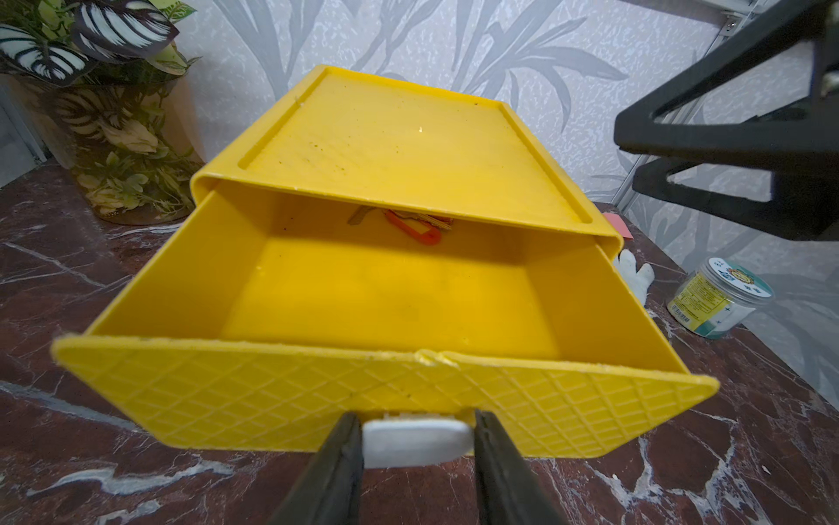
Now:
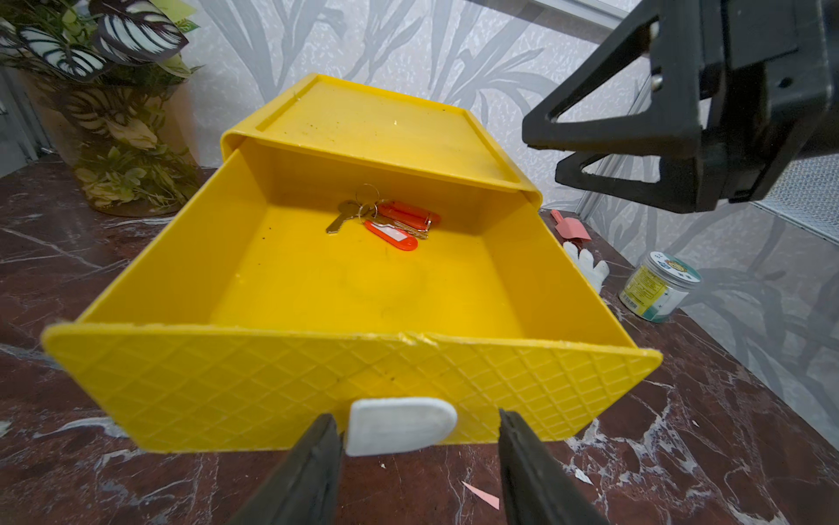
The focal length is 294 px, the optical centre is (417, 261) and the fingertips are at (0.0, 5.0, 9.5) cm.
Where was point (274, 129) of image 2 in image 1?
[265, 158]
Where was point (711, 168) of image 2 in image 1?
out of view
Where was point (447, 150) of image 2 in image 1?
[486, 167]
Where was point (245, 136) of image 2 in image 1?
[221, 179]
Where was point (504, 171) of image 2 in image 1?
[565, 200]
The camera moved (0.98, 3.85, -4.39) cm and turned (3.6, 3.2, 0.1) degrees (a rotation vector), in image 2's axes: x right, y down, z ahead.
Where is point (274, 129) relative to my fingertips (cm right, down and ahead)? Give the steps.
Same point in image 1: (265, 158)
Lens distortion: small, but non-square pixels can throw off triangulation
Depth by eye ≈ 17.6 cm
Right of the camera ≈ -8.6 cm
Down from the camera ≈ -7.4 cm
From the fingertips = (right, down, depth) - fingertips = (-8.6, -7.4, 17.6) - (0.0, 5.0, 9.5) = (-8.6, -12.4, 8.1) cm
Between the fingers? no
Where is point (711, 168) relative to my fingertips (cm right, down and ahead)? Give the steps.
Same point in image 1: out of view, so can't triangulate
Depth by eye ≈ 13.4 cm
Right of the camera ≈ 13.4 cm
Down from the camera ≈ -4.0 cm
From the fingertips = (right, down, depth) - fingertips = (13.4, -4.0, 13.4) - (0.0, 5.0, 9.5) = (13.4, -9.0, 3.9) cm
Between the fingers? no
